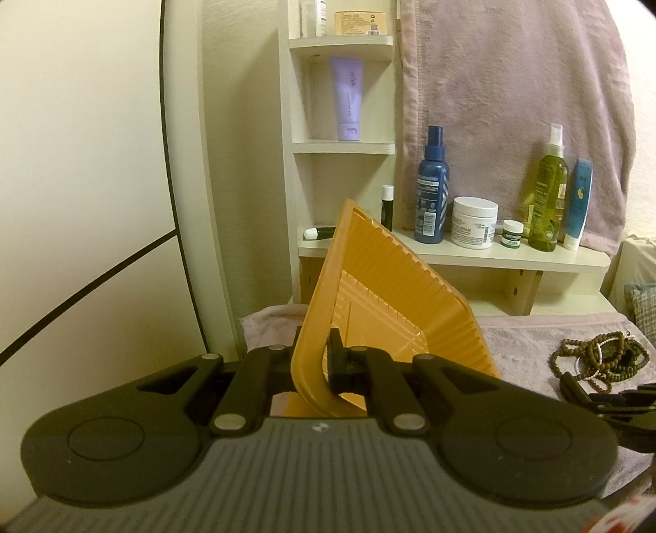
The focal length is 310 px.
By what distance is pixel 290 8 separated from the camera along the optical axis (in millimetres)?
257

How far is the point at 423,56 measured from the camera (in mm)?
310

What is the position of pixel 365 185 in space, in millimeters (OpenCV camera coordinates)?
(63, -109, 419)

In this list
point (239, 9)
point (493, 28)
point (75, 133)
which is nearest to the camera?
point (75, 133)

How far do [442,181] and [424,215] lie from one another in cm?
5.0

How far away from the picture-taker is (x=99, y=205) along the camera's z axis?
289 mm

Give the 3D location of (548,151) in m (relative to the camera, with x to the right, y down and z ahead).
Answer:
(0.308, -0.151, 0.305)

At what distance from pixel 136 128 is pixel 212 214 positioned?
18.1cm

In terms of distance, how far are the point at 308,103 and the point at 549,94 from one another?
1.137 ft

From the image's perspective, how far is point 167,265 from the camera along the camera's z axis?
1.414 feet

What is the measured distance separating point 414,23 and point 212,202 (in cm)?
39.3

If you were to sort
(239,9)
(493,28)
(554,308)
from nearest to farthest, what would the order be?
(493,28) → (239,9) → (554,308)

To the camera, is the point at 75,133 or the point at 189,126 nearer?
the point at 75,133

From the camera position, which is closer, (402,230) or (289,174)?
(289,174)

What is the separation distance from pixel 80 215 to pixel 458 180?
0.475 meters

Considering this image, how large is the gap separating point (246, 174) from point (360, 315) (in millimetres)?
291

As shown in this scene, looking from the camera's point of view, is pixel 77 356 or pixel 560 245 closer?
pixel 77 356

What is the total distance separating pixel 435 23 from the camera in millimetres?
281

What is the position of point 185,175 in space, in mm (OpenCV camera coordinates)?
(-208, -132, 417)

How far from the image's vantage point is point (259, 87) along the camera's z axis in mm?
386

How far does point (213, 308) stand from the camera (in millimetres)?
515

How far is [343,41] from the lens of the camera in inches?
10.35

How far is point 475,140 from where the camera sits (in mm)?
344
